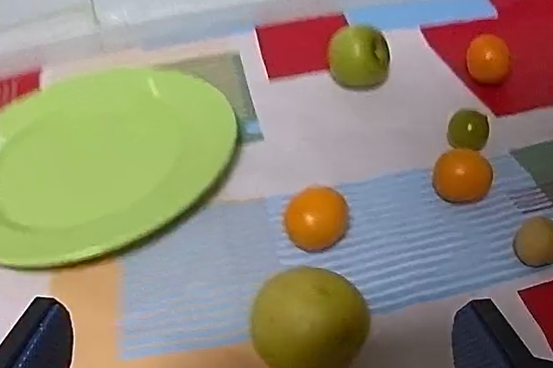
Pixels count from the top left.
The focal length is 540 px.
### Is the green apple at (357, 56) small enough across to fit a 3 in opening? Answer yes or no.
Yes

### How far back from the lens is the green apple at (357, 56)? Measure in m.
0.396 m

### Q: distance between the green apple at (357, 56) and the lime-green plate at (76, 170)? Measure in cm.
22.2 cm

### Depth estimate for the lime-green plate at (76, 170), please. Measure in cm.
36.1 cm

